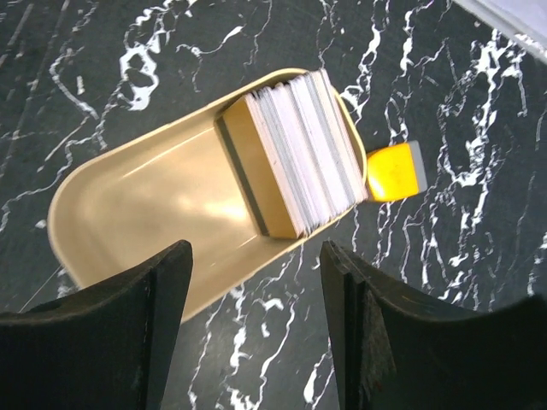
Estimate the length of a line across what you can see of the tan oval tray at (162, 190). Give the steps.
Actual size ≈ 10.0 cm
Edges: (162, 127), (238, 284)
Size in pixels = √((238 − 162)² + (284 − 127)²) = 174 px
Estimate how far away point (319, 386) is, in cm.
27.1
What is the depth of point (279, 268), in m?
0.26
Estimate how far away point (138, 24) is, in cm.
21.8
